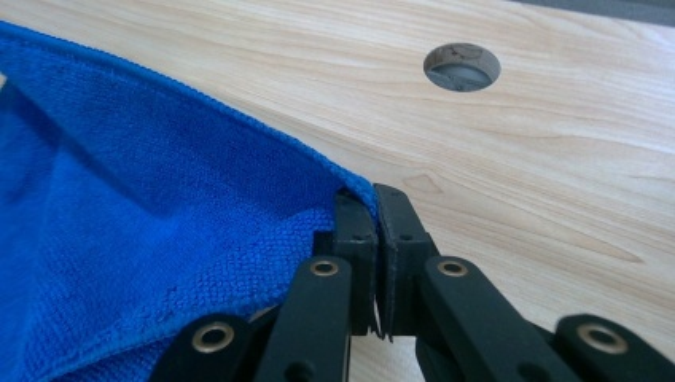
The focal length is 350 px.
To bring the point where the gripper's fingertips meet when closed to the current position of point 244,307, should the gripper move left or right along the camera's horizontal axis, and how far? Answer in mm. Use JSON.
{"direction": "left", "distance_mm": 34}

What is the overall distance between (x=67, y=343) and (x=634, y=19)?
37.7 centimetres

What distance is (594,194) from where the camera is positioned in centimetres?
17.4

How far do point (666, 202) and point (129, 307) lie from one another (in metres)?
0.257

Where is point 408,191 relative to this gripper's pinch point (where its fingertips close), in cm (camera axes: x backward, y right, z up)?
(-7.4, 3.0, 0.8)

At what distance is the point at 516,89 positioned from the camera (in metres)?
0.216

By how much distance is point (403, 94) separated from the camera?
0.225 metres

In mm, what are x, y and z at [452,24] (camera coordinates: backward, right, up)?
(-257, 87, 125)

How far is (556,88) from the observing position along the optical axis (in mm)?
213

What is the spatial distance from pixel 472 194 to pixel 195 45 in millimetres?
243

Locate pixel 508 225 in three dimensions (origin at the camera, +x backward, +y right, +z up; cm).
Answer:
(-17.0, 8.6, -1.7)

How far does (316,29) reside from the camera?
27.2 cm

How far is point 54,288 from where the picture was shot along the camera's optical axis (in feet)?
0.531

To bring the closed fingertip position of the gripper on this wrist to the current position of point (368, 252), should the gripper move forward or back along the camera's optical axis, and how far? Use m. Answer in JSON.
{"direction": "back", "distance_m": 0.032}

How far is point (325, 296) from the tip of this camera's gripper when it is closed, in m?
0.052

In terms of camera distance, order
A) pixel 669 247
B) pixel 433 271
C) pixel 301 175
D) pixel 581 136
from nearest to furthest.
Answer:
pixel 433 271 < pixel 301 175 < pixel 669 247 < pixel 581 136

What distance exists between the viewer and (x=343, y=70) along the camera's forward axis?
9.57 inches

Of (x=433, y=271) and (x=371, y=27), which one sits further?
(x=371, y=27)

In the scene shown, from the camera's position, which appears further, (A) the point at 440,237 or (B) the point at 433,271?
(A) the point at 440,237

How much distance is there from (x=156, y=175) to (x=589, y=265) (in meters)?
0.207

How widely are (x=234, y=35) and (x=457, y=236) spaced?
234mm

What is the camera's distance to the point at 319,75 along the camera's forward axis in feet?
0.797

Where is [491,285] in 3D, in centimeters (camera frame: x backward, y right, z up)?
(-6.5, 2.9, -1.8)

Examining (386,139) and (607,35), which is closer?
(386,139)

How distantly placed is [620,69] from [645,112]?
0.037 meters

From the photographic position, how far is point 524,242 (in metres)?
0.165

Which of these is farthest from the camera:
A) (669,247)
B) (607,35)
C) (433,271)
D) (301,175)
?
(607,35)
